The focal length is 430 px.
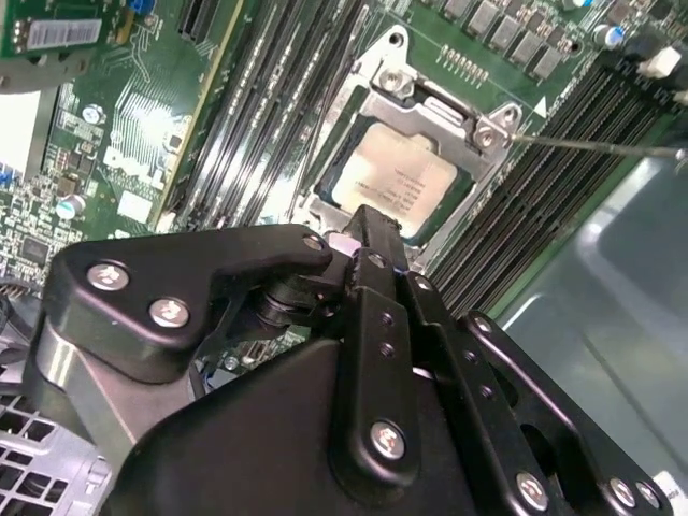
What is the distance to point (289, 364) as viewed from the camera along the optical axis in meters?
0.077

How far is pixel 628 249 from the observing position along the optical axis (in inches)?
7.10

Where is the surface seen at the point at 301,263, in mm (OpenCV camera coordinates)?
(-10, 2, 105)

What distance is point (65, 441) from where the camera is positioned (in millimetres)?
234

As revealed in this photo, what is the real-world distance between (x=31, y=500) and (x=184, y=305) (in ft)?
0.703

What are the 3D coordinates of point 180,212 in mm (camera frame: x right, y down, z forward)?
(-71, -19, 185)

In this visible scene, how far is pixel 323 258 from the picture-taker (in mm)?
111

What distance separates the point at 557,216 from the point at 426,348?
133mm

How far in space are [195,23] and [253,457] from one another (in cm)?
15.0

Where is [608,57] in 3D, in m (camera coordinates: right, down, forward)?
(0.102, -0.076, 0.161)

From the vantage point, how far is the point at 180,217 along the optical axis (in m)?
0.186

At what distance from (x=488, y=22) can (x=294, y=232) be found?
0.366ft

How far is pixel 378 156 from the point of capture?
178 millimetres

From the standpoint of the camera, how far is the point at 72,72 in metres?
0.139

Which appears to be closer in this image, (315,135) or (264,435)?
(264,435)

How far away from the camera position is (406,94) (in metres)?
0.171

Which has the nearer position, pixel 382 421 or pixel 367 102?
pixel 382 421

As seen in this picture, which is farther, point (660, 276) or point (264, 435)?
point (660, 276)

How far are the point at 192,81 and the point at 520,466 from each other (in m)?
0.171

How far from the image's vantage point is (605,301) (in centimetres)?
17.6

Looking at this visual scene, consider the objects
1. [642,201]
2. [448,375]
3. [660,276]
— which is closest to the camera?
[448,375]

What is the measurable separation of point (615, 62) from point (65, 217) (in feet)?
0.769

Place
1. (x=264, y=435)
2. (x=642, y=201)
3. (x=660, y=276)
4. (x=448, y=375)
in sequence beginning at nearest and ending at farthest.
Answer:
(x=264, y=435) < (x=448, y=375) < (x=660, y=276) < (x=642, y=201)
